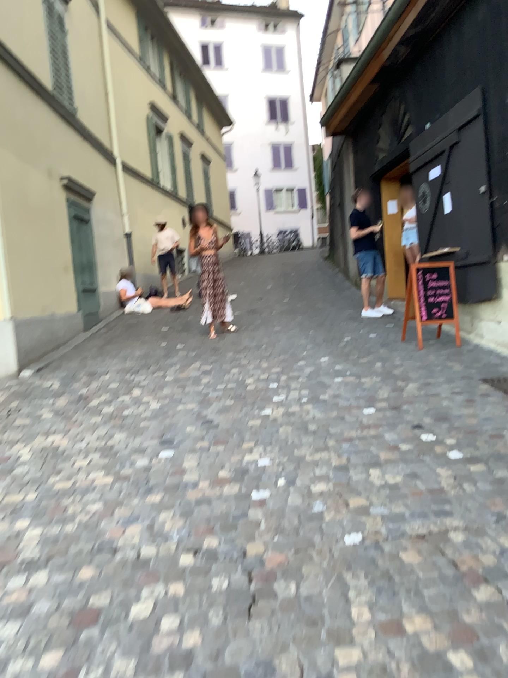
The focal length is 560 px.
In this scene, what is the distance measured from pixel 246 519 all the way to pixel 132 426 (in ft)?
5.70

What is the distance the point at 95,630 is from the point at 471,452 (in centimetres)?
236

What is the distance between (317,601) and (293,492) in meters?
0.92

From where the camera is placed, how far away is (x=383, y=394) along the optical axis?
467 centimetres

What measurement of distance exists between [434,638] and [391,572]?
391mm

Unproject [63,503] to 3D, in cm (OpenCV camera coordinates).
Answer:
(-105, 95, 312)

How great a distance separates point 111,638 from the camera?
6.64ft

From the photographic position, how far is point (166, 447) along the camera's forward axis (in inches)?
151

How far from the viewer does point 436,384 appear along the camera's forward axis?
484 cm

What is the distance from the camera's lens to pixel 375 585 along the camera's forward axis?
2221 millimetres

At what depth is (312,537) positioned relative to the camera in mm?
2604

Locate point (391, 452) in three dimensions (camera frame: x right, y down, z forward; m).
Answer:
(0.86, 0.75, 3.50)

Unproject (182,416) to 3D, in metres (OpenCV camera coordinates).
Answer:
(-0.56, 0.67, 4.47)

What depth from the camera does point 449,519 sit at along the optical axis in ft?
8.75

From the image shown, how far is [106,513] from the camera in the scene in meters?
2.96

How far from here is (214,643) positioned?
1957 mm

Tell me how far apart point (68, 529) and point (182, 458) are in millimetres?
952
